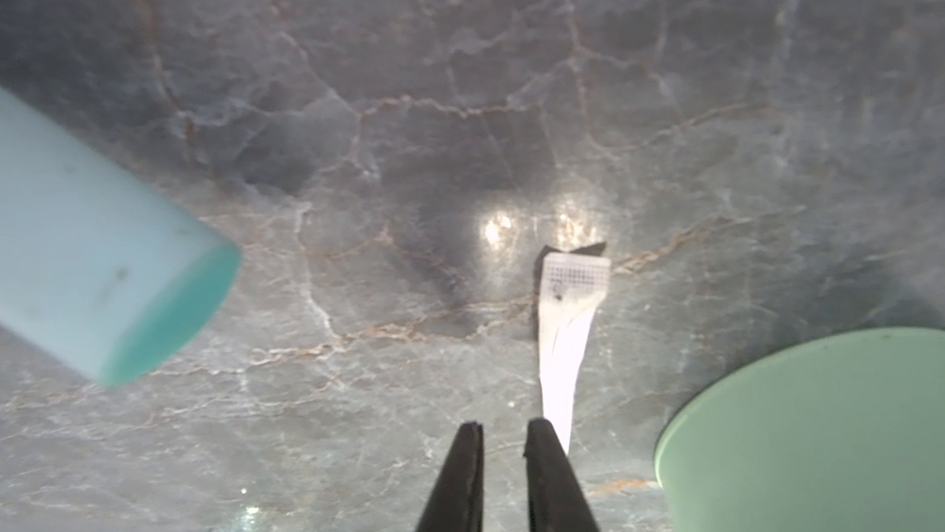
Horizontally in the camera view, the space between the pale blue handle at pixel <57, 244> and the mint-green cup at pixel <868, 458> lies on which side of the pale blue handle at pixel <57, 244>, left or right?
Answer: Right.
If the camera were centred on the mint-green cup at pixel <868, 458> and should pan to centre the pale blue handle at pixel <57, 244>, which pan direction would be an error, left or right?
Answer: Right.
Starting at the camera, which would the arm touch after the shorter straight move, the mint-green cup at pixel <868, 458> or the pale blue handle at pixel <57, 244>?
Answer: The pale blue handle.
